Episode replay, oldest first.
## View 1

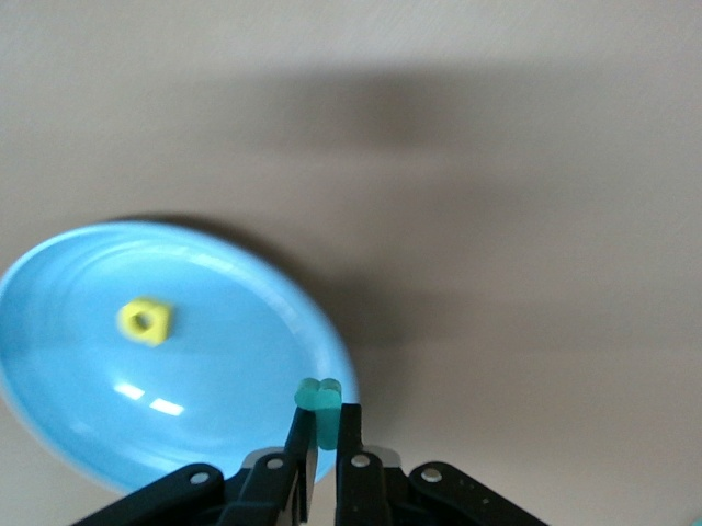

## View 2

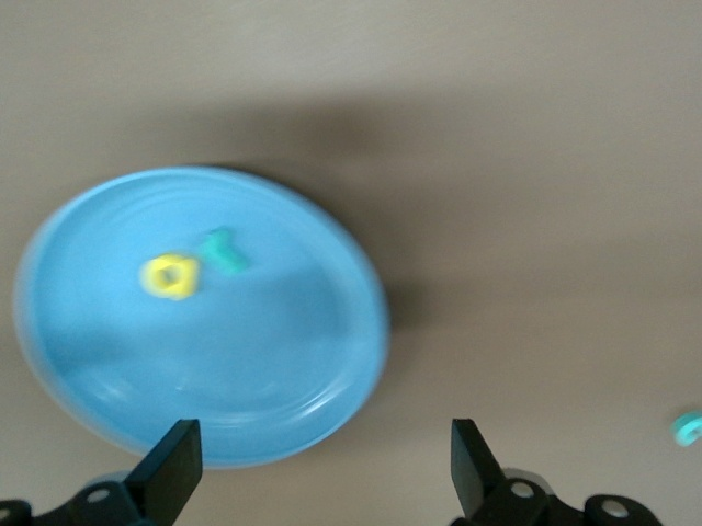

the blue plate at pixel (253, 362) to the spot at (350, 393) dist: 6.4 cm
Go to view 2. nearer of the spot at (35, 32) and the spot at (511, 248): the spot at (35, 32)
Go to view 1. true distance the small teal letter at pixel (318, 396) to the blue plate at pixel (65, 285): 16.2 cm
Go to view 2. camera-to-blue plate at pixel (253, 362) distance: 26.8 cm
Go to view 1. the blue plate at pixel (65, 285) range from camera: 22.1 cm
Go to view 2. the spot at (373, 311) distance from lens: 24.0 cm
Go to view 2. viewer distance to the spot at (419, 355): 28.0 cm
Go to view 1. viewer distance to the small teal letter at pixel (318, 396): 14.7 cm
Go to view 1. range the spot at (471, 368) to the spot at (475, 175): 10.9 cm
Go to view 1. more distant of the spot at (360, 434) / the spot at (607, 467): the spot at (607, 467)
